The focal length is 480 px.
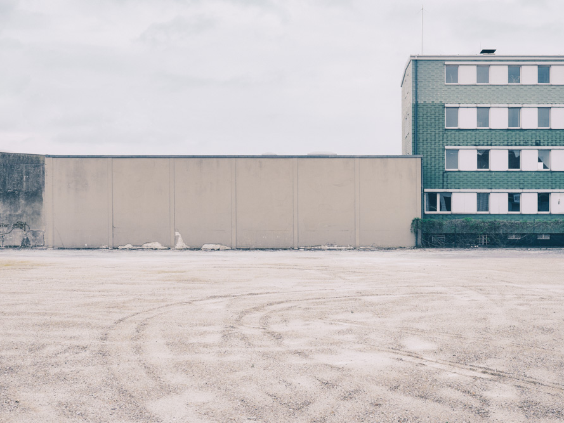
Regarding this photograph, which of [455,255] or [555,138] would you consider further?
[555,138]

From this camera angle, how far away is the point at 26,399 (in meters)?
4.49

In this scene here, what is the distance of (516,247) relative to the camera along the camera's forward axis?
27.5 meters

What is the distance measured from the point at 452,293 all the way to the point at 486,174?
76.4ft

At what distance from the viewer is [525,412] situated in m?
4.28

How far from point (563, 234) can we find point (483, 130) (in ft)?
27.1

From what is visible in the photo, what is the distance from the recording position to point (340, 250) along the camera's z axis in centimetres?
2595

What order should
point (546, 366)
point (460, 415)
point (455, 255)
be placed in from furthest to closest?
point (455, 255) → point (546, 366) → point (460, 415)

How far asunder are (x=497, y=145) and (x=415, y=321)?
1072 inches

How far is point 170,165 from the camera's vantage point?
26.2 m

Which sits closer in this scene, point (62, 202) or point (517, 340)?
point (517, 340)

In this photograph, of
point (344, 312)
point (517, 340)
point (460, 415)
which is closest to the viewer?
point (460, 415)

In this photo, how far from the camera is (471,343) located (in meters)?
6.56

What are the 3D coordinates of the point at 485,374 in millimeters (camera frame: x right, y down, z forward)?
(2223, 1786, 5275)

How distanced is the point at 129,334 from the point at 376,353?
11.7 ft

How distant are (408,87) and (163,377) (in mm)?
31539

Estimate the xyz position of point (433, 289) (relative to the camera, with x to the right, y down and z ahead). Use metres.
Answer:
(3.58, 1.84, 11.36)

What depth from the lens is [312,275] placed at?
46.1 ft

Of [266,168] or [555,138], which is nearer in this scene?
[266,168]

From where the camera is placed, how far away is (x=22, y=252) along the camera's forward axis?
23247 millimetres

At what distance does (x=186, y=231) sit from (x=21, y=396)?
21677mm

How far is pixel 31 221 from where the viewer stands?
25969mm

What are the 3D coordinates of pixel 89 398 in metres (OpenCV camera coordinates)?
(-1.84, 1.78, 4.54)
